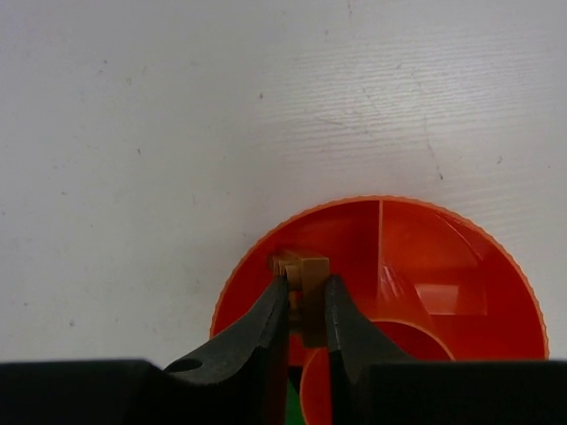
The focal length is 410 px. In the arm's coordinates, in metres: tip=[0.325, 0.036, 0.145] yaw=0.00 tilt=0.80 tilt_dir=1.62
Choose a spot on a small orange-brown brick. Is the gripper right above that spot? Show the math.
Small orange-brown brick: pixel (301, 267)
Where the gripper would land: (310, 285)
Offset right in the picture ≈ -0.002 m
Offset up in the picture ≈ 0.008 m
Picture right, in the arm's axes = (cos(yaw), sin(yaw)) = (cos(0.00), sin(0.00)) = (1.000, 0.000)
Picture up, in the arm's axes = (-sin(yaw), cos(yaw)) = (0.000, 1.000)
Move = offset right × picture right + offset up × picture up = -0.002 × (1.000, 0.000) + 0.008 × (0.000, 1.000) = (-0.002, 0.008) m
New position = tip + move = (0.325, 0.036) + (-0.002, 0.008) = (0.323, 0.044) m
Length of the move = √((-0.002)² + 0.008²) = 0.008 m
Lined up (within 0.02 m)? 0.008 < 0.02, so yes
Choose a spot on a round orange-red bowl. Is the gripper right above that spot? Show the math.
Round orange-red bowl: pixel (448, 239)
Where the gripper would land: (310, 285)
Offset right in the picture ≈ 0.070 m
Offset up in the picture ≈ 0.007 m
Picture right, in the arm's axes = (cos(yaw), sin(yaw)) = (cos(0.00), sin(0.00)) = (1.000, 0.000)
Picture up, in the arm's axes = (-sin(yaw), cos(yaw)) = (0.000, 1.000)
Move = offset right × picture right + offset up × picture up = 0.070 × (1.000, 0.000) + 0.007 × (0.000, 1.000) = (0.070, 0.007) m
New position = tip + move = (0.325, 0.036) + (0.070, 0.007) = (0.395, 0.043) m
Length of the move = √(0.070² + 0.007²) = 0.070 m
Lined up (within 0.02 m)? 0.070 ≥ 0.02, so no
